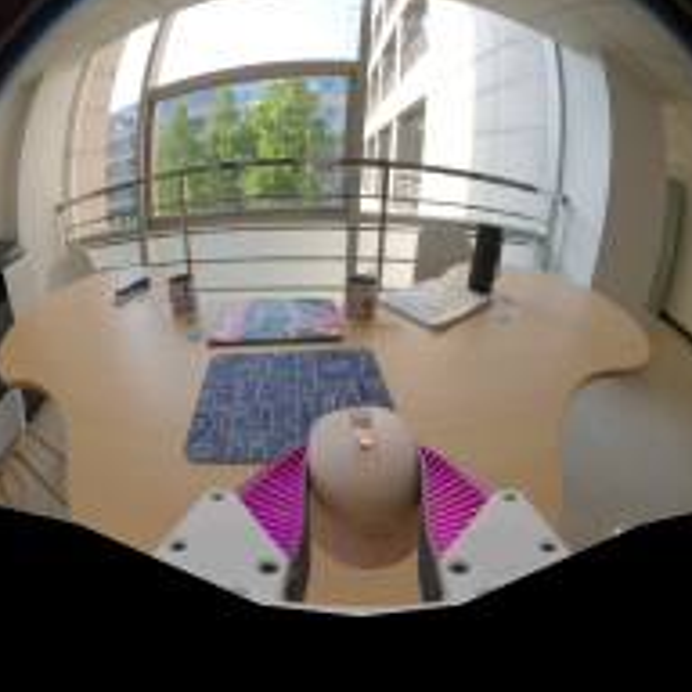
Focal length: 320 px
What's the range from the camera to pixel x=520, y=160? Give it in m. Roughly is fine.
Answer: 2.2
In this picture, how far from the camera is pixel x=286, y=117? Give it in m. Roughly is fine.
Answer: 1.6
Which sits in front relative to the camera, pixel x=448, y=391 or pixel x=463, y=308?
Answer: pixel x=448, y=391
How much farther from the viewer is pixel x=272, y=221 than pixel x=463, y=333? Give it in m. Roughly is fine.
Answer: 1.3
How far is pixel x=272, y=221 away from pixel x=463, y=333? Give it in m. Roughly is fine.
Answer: 1.7
